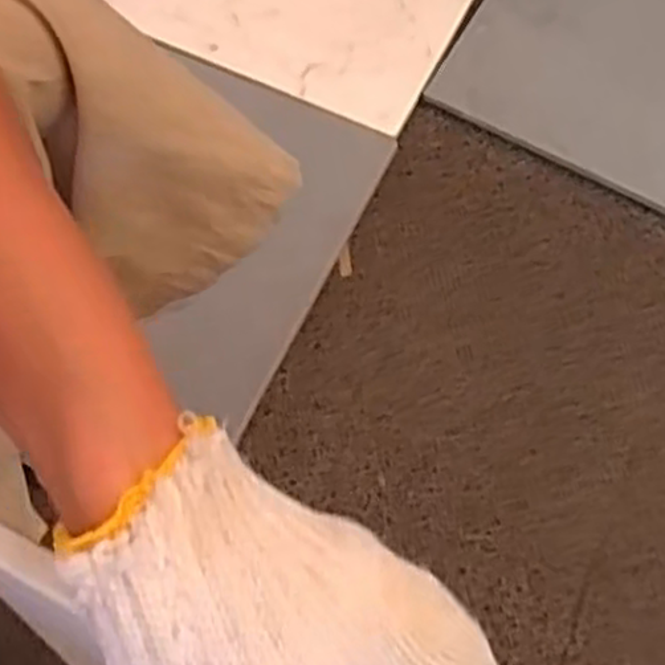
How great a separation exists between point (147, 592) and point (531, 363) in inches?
17.09

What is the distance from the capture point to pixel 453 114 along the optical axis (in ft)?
2.160

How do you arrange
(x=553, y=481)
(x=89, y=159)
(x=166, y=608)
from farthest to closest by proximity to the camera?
(x=553, y=481) → (x=89, y=159) → (x=166, y=608)

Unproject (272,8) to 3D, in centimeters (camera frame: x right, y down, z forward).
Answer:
(-4.8, -25.8, 69.0)

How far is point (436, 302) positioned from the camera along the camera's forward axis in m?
0.617

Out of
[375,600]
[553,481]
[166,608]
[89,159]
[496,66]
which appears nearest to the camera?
[166,608]

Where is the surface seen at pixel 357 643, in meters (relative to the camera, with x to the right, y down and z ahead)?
(0.005, 0.064, 0.212)

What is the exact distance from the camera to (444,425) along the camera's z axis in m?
0.591

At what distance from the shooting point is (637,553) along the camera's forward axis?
56.1 cm

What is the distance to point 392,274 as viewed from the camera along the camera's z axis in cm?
62.3

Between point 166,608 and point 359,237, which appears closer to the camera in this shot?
point 166,608

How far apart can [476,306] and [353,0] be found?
26.3 centimetres

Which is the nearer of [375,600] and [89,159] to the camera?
[375,600]

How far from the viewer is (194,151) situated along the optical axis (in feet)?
1.193

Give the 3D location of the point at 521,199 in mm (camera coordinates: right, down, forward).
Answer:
(132, -95, 632)

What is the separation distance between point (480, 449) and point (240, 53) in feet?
1.114

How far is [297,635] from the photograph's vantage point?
0.671ft

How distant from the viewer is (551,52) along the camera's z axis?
658mm

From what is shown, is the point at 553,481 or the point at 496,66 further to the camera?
the point at 496,66

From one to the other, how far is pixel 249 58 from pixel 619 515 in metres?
0.403

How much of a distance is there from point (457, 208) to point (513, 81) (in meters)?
0.112

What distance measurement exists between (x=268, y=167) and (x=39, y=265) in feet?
0.592

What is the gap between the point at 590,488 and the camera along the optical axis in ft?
1.883
